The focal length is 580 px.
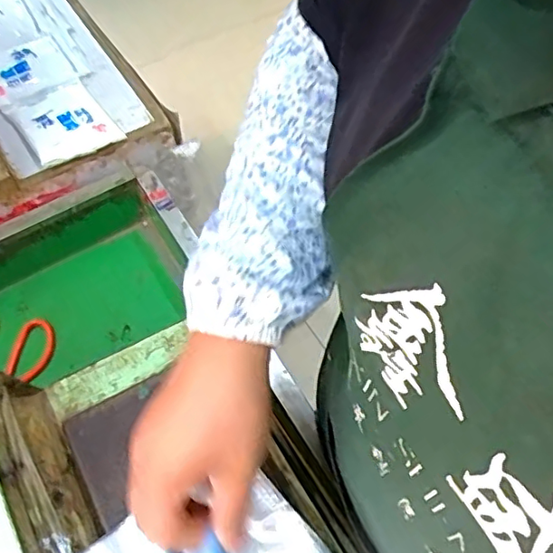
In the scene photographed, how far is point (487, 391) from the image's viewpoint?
0.668 feet

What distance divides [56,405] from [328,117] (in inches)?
12.72

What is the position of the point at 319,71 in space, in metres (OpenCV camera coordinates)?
(0.027, -0.130, 0.361)

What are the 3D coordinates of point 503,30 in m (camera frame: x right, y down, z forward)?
(0.071, -0.077, 0.178)

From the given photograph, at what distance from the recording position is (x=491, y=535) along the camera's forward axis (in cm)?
22.2

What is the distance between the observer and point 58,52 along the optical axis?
872 mm

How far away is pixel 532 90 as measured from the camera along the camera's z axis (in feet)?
0.57

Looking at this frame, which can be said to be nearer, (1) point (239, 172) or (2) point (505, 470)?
(2) point (505, 470)

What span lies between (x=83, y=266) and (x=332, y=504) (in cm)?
52.0

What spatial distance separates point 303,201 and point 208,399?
5.11 inches

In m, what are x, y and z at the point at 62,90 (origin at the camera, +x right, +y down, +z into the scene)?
(-0.307, -0.269, 0.820)

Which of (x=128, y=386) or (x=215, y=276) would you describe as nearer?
(x=215, y=276)

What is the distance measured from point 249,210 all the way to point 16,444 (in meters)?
0.25

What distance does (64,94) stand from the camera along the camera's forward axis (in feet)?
2.67

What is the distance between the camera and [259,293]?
32.8cm

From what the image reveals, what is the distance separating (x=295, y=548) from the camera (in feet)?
1.34

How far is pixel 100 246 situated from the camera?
32.57 inches

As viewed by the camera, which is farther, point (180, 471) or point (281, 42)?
point (281, 42)

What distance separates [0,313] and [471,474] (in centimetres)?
72.3

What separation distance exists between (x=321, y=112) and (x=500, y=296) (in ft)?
0.67

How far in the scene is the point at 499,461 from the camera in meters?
0.21

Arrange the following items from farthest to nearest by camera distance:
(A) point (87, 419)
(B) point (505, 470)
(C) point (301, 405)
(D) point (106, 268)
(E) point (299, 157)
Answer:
(D) point (106, 268) > (C) point (301, 405) > (A) point (87, 419) > (E) point (299, 157) > (B) point (505, 470)

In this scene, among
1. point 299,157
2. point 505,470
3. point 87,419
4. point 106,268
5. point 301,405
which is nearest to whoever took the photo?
point 505,470
